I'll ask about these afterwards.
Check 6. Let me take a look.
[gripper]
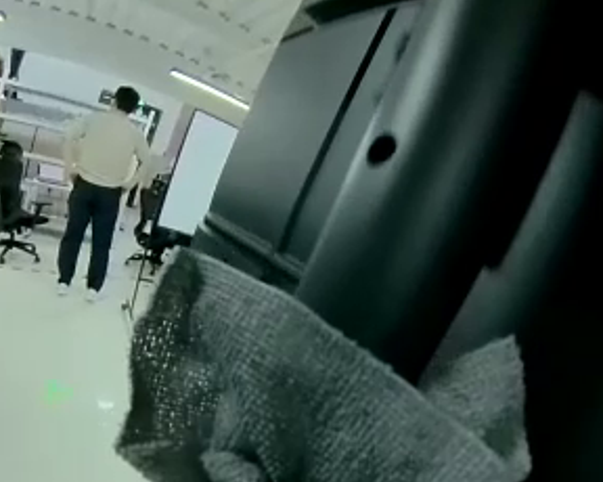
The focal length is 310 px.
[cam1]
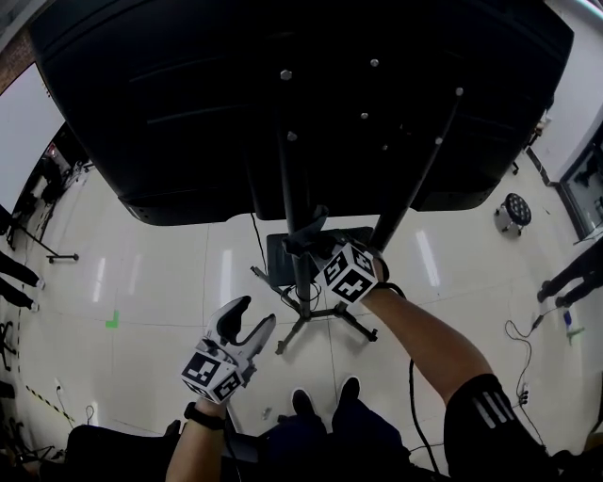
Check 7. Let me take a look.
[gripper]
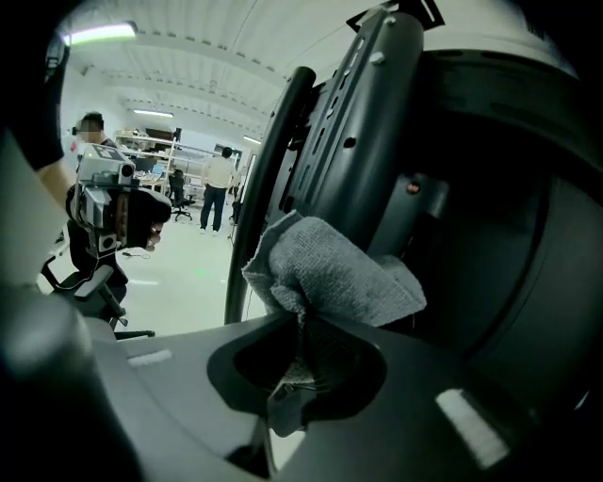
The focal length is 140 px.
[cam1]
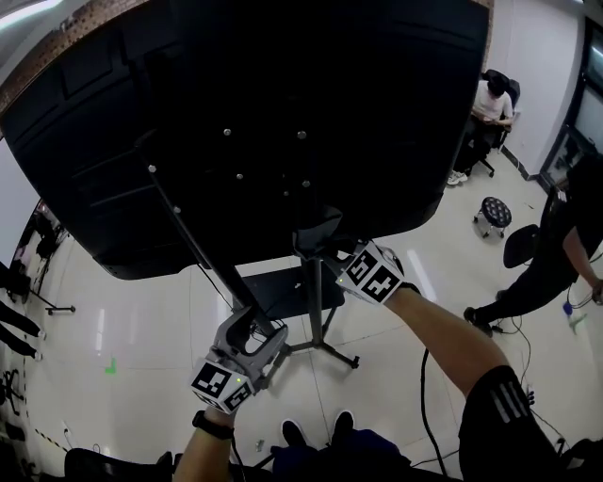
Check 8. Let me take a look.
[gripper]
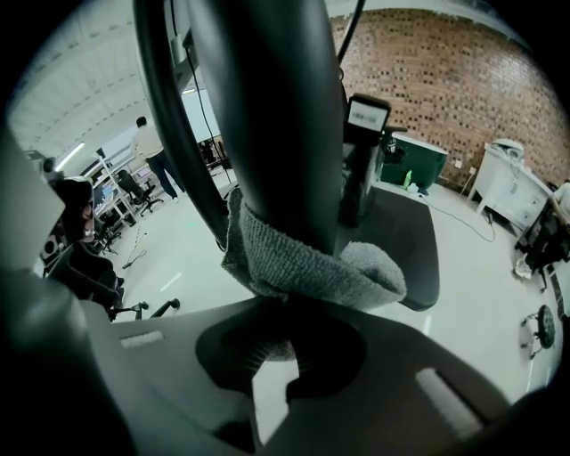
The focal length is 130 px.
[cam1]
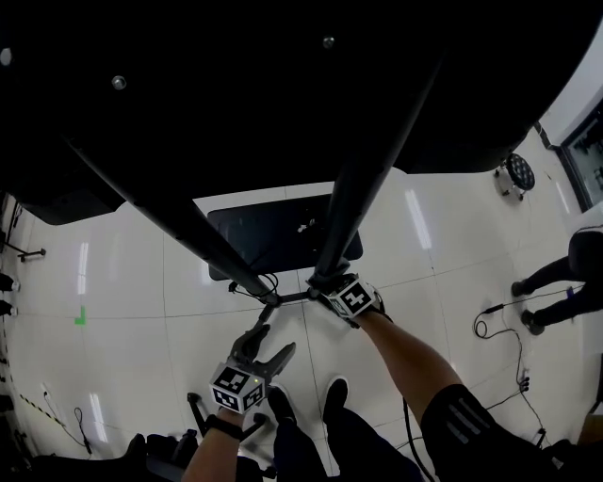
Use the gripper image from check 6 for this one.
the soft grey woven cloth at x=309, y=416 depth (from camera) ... 9.4 cm
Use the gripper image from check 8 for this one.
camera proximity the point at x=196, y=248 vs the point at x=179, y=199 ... the point at x=196, y=248
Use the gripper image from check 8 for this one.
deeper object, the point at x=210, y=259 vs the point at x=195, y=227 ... the point at x=195, y=227
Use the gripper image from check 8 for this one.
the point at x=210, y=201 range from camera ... 21.7 cm
